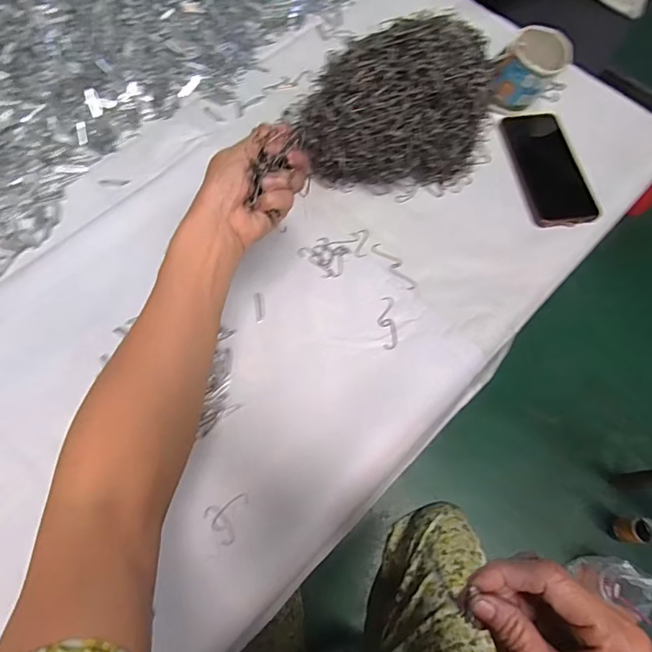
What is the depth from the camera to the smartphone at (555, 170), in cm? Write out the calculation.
Edges: (524, 115), (570, 226)
Physical span parallel to the image plane ≈ 14.6 cm
Span in the image = √((570 − 524)² + (226 − 115)²) = 120 px
Focal length ≈ 460 px
Distance = focal length × physical span ÷ span in the image = 460 × 14.6 ÷ 120 = 56.0 cm
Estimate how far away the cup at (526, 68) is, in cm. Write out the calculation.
Edges: (562, 32), (493, 105)
Physical span parallel to the image plane ≈ 12.6 cm
Span in the image = √((562 − 493)² + (105 − 32)²) = 100 px
Distance = focal length × physical span ÷ span in the image = 460 × 12.6 ÷ 100 = 58.0 cm
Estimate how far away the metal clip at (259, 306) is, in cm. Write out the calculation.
Edges: (258, 292), (260, 322)
Physical span parallel to the image plane ≈ 3.2 cm
Span in the image = √((260 − 258)² + (322 − 292)²) = 30 px
Distance = focal length × physical span ÷ span in the image = 460 × 3.2 ÷ 30 = 49.1 cm
